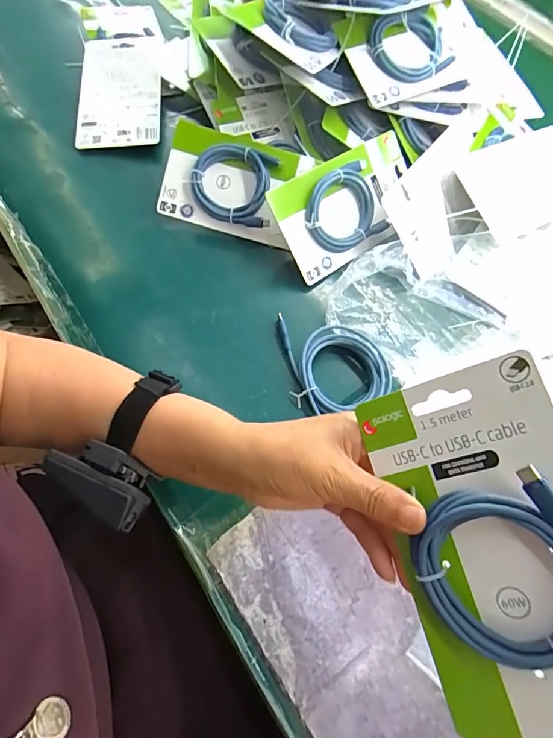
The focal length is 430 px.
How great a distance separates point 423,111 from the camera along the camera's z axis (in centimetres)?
49.9

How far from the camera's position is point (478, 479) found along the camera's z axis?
228 millimetres

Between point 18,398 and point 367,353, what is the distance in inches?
11.40

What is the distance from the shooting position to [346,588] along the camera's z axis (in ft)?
1.069

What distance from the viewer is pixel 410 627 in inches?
12.45

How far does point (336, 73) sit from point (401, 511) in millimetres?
443

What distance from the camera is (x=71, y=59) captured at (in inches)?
23.75

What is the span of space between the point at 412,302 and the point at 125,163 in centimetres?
37.4

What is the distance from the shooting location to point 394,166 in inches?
19.23

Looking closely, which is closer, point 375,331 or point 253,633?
point 253,633

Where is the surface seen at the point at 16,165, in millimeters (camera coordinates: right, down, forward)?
(-308, -241, 514)

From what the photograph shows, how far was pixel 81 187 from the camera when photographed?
50.4 centimetres

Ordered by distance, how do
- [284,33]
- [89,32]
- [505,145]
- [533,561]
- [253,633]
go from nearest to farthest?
[533,561], [253,633], [284,33], [505,145], [89,32]

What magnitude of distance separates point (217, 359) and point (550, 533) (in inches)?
11.51

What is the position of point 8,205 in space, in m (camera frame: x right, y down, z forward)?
(-0.297, -0.181, 0.481)

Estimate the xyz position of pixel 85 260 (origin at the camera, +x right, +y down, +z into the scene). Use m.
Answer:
(-0.200, -0.114, 0.456)

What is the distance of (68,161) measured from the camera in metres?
0.518

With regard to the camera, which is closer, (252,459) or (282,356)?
(252,459)

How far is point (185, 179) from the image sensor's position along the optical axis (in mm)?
465

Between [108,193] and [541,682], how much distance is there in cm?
55.4

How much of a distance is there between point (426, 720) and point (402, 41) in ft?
2.053

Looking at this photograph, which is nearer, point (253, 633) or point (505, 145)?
point (253, 633)

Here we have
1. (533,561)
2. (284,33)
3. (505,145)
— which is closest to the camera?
(533,561)
